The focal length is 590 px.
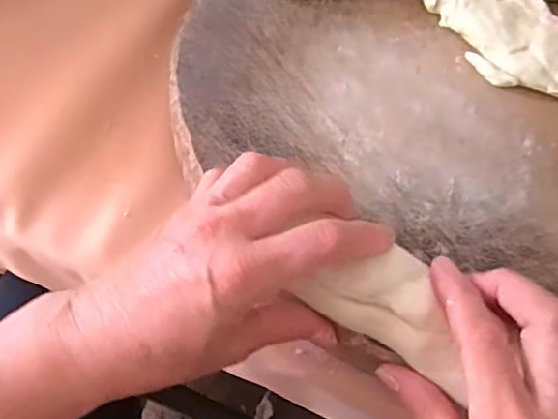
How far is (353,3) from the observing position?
0.373 meters

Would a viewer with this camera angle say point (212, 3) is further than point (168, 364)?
Yes

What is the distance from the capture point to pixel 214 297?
9.03 inches

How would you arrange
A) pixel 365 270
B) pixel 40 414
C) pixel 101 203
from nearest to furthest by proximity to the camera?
pixel 40 414
pixel 365 270
pixel 101 203

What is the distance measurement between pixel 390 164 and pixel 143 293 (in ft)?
0.521

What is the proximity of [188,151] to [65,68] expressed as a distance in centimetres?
12.2

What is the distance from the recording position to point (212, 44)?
34.7cm

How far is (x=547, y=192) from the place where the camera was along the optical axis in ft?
1.096

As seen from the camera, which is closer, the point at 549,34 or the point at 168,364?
the point at 168,364

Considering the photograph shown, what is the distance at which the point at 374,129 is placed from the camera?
0.336 m

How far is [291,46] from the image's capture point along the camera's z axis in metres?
0.354

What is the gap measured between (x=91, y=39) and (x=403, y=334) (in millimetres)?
274

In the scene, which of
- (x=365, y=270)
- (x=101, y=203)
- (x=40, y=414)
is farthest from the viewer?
(x=101, y=203)

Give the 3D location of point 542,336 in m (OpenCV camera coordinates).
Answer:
(0.100, 0.048, 0.239)

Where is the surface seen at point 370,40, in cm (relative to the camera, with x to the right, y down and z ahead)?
(5.5, -10.3, 36.1)

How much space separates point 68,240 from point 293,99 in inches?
6.02

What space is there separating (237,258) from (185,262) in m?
0.022

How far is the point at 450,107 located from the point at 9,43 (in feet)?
0.934

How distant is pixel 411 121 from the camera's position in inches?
13.50

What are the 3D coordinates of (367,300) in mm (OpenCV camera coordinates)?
(38, 39, 263)

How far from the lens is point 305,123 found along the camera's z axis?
1.087ft

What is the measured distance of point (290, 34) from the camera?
1.175ft
